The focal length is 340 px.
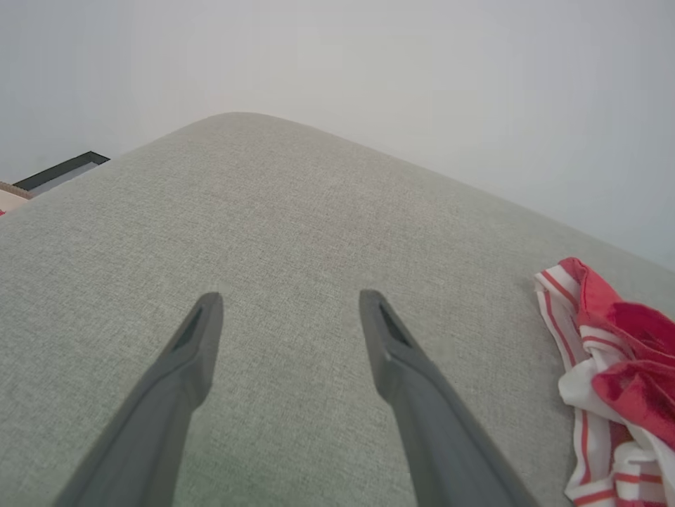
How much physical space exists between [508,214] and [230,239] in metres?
0.310

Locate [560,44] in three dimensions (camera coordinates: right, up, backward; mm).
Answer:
(329, 310, -543)

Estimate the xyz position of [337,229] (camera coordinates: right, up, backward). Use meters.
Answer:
(-0.001, 0.019, -0.287)

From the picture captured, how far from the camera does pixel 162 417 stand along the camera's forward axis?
0.204ft

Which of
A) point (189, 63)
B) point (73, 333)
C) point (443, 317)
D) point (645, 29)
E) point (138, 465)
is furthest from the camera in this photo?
point (189, 63)

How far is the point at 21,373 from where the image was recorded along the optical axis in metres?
0.149

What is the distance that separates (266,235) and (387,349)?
0.639 feet

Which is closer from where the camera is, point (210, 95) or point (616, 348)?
point (616, 348)

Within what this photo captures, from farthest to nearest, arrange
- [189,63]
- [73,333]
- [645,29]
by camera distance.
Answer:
[189,63], [645,29], [73,333]

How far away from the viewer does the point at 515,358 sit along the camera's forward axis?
233mm

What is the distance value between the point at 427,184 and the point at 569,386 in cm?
25.8

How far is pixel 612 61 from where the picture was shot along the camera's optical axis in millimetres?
537

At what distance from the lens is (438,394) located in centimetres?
7.0

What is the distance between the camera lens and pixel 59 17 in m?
0.654

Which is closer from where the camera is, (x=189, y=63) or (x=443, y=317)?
(x=443, y=317)

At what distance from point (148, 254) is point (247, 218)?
8.1 cm

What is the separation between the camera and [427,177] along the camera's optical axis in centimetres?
43.8

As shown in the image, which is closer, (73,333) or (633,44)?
(73,333)

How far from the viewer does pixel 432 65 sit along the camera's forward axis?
60.1 cm

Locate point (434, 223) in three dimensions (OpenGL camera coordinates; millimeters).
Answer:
(90, 28, -336)

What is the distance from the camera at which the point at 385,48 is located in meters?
0.601

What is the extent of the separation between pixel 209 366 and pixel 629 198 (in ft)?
2.550

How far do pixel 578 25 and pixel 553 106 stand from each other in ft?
0.369
